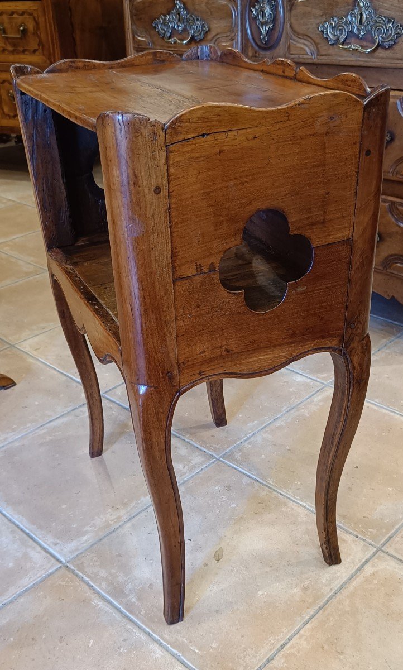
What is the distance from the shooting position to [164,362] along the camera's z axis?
913 millimetres

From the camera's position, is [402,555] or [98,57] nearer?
[402,555]

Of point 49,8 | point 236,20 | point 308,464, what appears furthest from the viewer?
point 49,8

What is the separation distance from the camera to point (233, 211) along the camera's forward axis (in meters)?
0.86

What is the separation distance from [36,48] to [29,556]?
9.82 feet

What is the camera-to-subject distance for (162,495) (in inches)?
40.7

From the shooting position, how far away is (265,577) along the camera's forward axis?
124 cm

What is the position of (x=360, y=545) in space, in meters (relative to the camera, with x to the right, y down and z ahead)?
(0.32, 0.42, 1.31)

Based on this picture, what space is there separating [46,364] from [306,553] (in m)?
1.06

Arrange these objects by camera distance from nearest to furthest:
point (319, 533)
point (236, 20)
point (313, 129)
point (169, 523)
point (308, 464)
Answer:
point (313, 129), point (169, 523), point (319, 533), point (308, 464), point (236, 20)

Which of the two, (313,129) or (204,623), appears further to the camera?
(204,623)

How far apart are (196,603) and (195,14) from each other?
178cm

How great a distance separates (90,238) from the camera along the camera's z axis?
54.9 inches

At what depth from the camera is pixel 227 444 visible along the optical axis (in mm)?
1624

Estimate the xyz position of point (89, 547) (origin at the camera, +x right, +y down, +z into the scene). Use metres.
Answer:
(-0.23, 0.43, 1.33)

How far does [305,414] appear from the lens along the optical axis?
172 centimetres

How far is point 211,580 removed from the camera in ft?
4.09

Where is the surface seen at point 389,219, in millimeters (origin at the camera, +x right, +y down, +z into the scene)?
(553, -339, 1919)

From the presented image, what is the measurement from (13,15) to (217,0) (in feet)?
6.23

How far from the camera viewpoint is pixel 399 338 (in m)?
2.08

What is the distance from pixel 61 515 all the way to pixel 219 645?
476mm

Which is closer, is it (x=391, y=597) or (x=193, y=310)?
(x=193, y=310)

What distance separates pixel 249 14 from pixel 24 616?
1739mm
